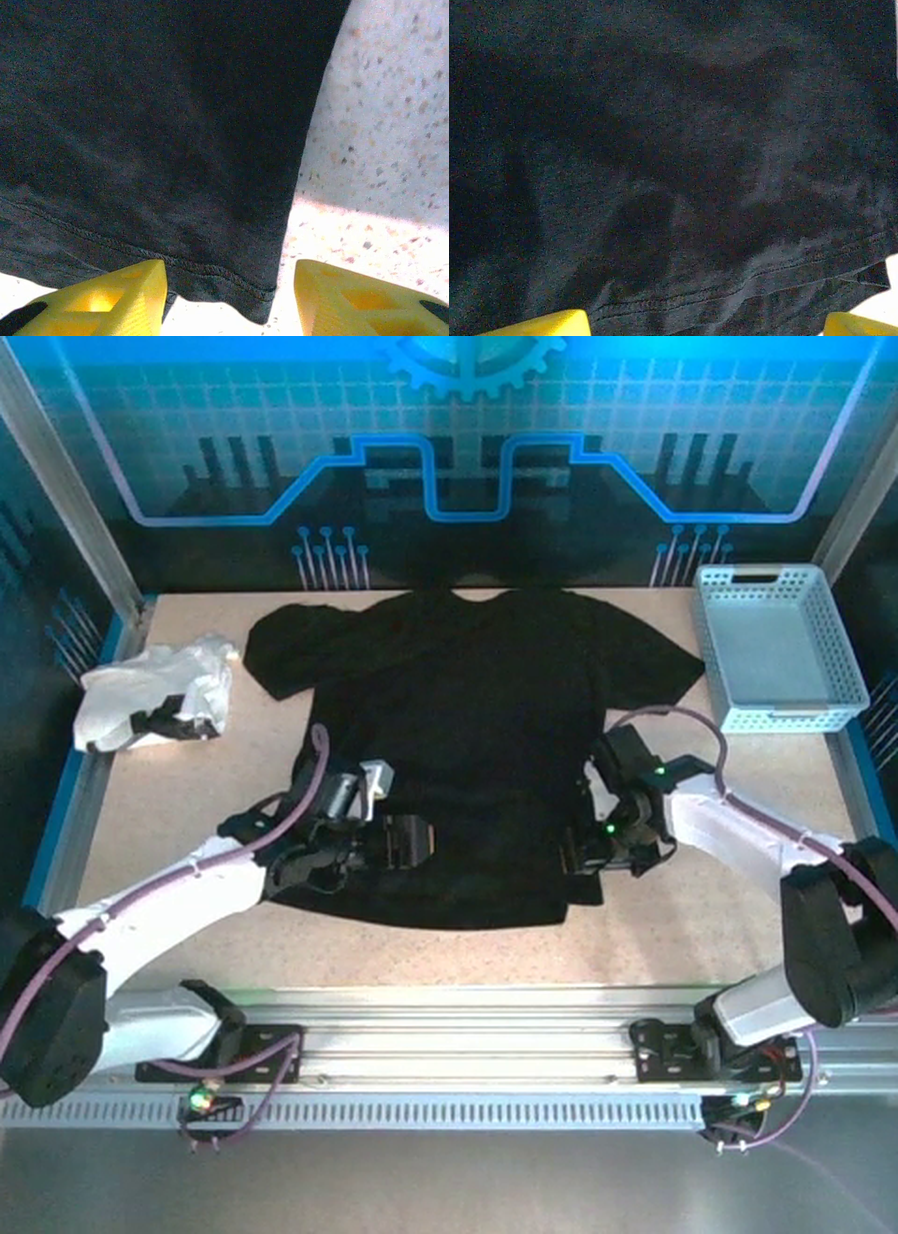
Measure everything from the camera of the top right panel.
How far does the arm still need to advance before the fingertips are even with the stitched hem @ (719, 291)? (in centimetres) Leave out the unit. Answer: 8.2
